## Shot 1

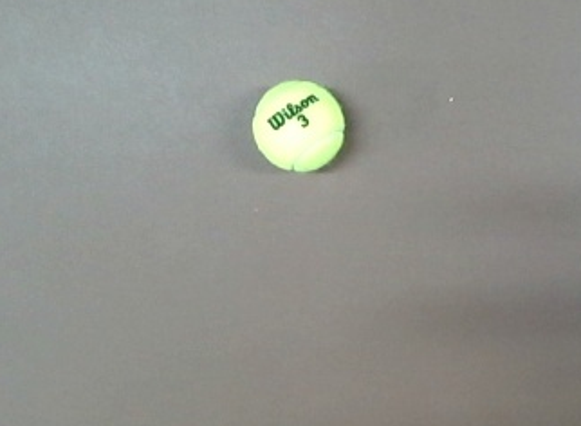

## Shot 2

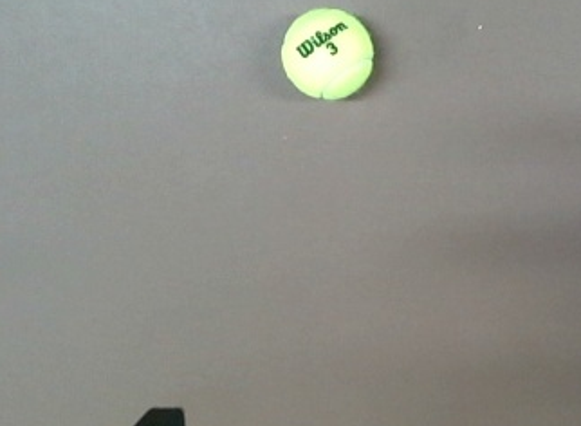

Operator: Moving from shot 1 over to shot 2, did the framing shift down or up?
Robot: Down.
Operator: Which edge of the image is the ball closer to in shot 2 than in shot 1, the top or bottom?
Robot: Top.
